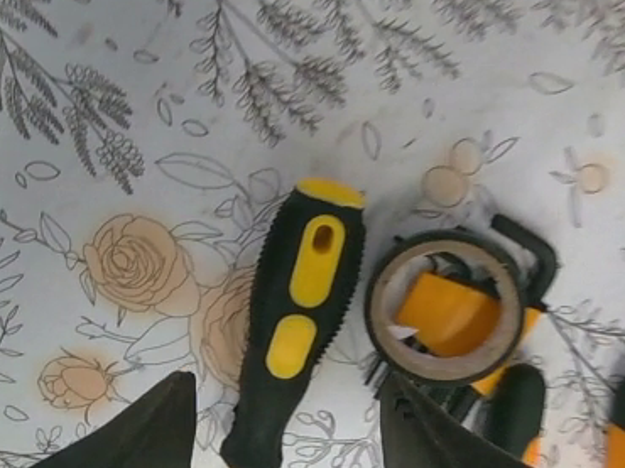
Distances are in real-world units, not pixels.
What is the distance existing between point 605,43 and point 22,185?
160mm

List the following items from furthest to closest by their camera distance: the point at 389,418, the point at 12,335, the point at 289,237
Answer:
the point at 12,335
the point at 289,237
the point at 389,418

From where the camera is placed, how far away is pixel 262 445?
17.4 cm

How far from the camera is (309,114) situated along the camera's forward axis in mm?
178

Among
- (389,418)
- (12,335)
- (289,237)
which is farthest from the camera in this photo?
(12,335)

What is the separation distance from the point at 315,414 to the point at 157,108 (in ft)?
0.32

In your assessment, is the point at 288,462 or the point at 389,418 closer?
the point at 389,418

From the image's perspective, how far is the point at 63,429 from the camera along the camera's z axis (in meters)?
0.18

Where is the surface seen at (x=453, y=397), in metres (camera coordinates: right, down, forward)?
(0.041, 0.047, 0.187)

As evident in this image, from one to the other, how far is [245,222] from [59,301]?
0.06 m

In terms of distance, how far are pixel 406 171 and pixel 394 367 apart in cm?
5.4

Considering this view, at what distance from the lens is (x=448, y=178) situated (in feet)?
0.60

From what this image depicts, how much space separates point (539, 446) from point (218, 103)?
139 mm

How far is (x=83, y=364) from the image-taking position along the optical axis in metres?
0.18

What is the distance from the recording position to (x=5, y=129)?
0.17 meters

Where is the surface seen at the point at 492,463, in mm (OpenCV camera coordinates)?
(26, 33, 91)

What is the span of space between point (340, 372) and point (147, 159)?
80 mm

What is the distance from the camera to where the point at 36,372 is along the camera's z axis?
0.18 metres

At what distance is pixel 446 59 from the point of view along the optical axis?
0.18 meters

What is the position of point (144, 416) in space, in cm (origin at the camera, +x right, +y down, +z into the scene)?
(-2.9, 3.2, 11.1)

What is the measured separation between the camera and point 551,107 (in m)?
0.18

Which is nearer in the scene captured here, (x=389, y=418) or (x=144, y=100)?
(x=389, y=418)
